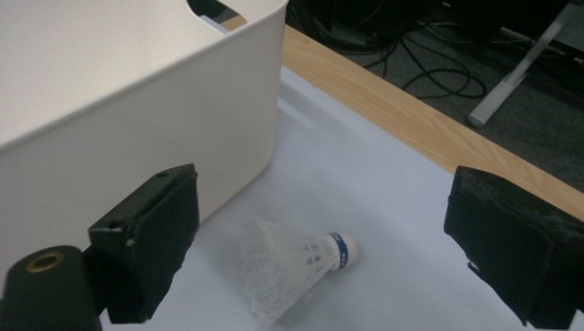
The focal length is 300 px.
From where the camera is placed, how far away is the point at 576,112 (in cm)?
128.0

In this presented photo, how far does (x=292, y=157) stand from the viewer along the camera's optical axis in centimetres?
27.6

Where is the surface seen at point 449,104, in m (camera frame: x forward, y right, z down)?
(1.266, 0.672, -0.258)

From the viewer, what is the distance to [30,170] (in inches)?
3.85

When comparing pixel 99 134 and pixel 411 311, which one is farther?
pixel 411 311

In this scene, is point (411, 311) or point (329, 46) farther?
point (329, 46)

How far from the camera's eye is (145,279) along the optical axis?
6.4 cm

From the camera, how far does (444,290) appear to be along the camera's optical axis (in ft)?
0.707

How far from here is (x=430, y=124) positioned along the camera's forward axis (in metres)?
0.344

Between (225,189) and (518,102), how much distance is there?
1.520 metres

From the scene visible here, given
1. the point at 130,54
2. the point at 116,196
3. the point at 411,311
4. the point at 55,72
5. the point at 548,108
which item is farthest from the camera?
the point at 548,108

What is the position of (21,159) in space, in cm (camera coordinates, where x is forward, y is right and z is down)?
(9.3, -8.5, -0.2)

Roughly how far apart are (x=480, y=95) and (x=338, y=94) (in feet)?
4.054

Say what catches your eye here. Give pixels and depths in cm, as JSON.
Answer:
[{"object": "white shuttlecock", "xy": [296, 273], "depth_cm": 19.0}]

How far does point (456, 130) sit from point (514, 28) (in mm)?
1691

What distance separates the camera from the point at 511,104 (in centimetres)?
128.5

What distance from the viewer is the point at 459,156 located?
0.318m

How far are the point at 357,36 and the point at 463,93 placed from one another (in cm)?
56.4
